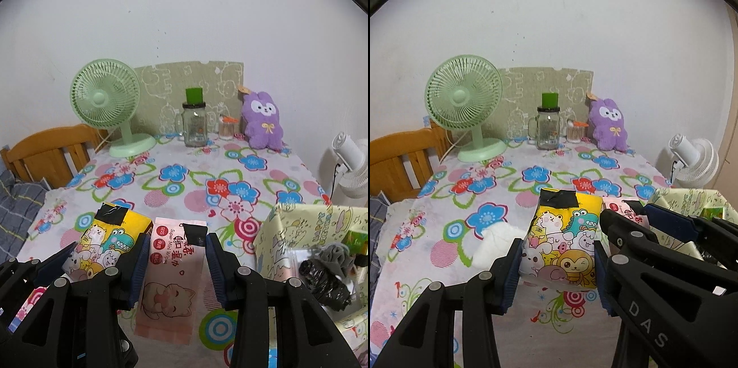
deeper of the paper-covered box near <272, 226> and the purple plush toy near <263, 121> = purple plush toy
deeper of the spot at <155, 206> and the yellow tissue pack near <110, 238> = spot at <155, 206>
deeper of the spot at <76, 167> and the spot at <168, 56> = spot at <76, 167>
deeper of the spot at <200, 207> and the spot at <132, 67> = spot at <132, 67>
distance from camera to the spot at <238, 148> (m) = 0.535
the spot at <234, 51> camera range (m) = 0.472
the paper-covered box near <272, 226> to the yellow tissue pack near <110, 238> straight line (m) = 0.166
